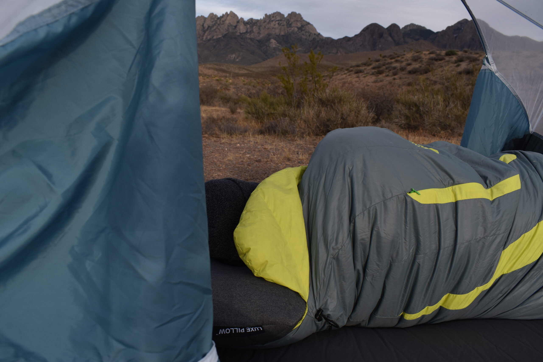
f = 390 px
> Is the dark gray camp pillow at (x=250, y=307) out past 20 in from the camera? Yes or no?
Yes
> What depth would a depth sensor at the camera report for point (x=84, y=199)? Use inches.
28.8
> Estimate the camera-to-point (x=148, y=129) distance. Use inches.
28.9
